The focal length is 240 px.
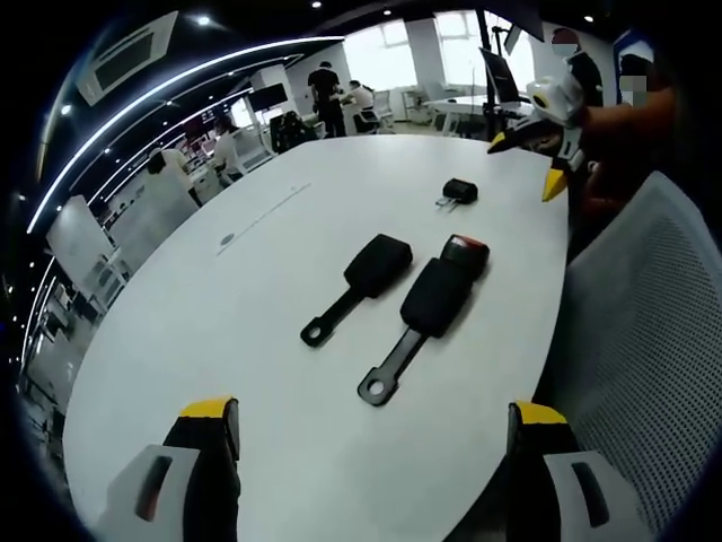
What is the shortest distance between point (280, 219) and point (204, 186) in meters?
2.884

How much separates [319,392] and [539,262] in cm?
29.8

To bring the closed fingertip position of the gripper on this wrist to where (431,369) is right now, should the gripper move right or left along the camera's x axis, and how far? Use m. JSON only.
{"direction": "right", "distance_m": 0.049}

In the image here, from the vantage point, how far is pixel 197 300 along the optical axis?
350mm

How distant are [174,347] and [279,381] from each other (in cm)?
24.3

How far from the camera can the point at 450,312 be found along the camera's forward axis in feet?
0.709

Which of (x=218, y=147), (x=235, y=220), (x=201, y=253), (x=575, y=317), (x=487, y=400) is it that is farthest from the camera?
(x=218, y=147)

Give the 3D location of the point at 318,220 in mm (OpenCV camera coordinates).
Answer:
(-100, -124, 417)

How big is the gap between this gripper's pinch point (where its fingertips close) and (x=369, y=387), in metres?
0.089

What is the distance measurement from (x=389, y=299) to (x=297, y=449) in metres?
0.184

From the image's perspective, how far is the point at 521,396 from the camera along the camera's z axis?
16.4 cm

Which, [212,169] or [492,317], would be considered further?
[212,169]

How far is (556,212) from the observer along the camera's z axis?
12.06 inches

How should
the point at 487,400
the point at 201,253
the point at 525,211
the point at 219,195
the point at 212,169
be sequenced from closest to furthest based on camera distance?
the point at 487,400
the point at 525,211
the point at 201,253
the point at 219,195
the point at 212,169

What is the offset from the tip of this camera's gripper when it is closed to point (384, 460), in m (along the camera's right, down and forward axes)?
(0.005, 0.080, 0.042)

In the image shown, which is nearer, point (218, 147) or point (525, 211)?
point (525, 211)

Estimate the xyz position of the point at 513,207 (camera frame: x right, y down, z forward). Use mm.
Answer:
(236, -137, 335)

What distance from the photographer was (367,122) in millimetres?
3296

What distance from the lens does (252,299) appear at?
316 mm

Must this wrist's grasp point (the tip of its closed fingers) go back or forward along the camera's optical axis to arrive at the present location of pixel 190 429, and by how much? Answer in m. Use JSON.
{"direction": "back", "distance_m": 0.055}

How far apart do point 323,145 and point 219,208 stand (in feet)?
1.681

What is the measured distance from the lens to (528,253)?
26.5 cm

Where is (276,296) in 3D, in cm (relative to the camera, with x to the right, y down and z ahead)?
(-13.2, 1.0, 30.9)

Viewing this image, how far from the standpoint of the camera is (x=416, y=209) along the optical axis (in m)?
0.373

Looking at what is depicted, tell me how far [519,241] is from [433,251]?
0.415 ft

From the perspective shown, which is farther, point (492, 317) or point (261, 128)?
point (261, 128)

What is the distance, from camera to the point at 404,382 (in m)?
0.201
